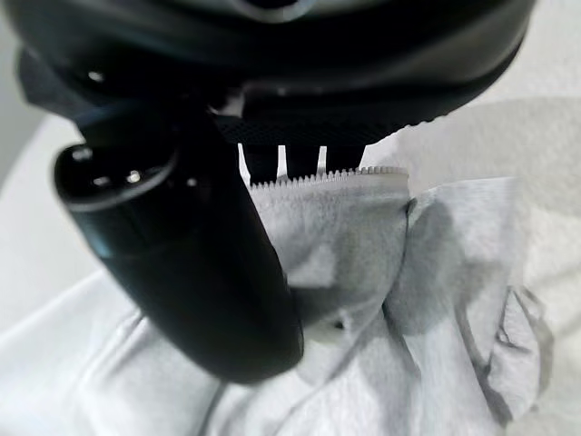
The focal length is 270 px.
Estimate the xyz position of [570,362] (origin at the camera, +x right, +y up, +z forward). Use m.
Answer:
(0.149, -0.072, 0.142)

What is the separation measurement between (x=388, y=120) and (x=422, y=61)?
1.9 centimetres

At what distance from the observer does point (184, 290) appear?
2.84 inches

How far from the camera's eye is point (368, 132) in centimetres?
8.5

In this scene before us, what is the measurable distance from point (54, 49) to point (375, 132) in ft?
0.26

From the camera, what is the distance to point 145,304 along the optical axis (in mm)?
76

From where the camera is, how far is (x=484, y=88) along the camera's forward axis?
0.275 feet

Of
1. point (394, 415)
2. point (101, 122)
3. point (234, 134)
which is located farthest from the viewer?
point (394, 415)

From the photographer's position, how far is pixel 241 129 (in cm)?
7.7

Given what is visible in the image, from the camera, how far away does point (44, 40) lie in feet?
0.17

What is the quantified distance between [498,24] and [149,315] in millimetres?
117

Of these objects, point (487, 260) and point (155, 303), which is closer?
point (155, 303)

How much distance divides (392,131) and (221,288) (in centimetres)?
7.1

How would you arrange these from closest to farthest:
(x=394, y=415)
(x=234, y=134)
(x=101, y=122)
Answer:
(x=101, y=122)
(x=234, y=134)
(x=394, y=415)

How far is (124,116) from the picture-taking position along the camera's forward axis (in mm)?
57

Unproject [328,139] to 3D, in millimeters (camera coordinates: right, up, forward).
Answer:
(12, 28, 88)

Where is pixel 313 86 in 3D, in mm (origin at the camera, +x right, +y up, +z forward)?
(6, 33, 64)

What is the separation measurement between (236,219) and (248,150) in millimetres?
57

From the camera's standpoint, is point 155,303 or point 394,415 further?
point 394,415

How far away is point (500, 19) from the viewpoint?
0.218 ft

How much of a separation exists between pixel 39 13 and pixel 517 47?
0.12 metres

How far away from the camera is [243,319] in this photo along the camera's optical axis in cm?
8.3
